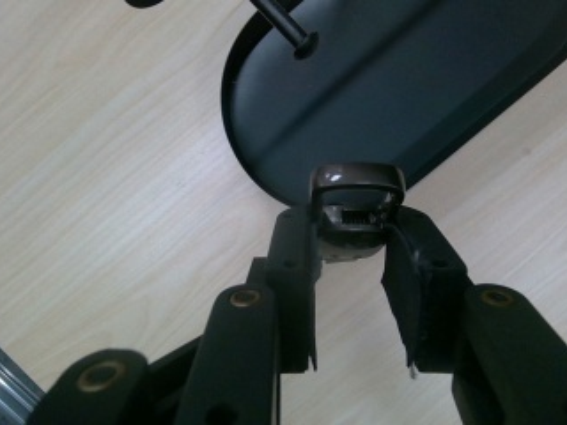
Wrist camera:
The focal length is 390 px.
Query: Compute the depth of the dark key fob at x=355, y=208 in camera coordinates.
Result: 9.7cm
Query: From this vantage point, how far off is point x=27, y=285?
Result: 30.5cm
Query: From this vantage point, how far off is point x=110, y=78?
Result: 28.4cm
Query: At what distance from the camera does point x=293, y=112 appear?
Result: 27.7cm
